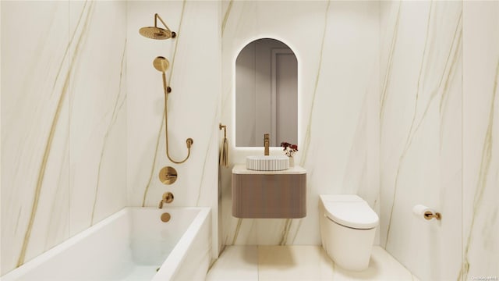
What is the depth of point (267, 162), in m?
1.926
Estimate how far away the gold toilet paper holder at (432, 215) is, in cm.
150.9
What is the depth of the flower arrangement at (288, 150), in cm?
231.1
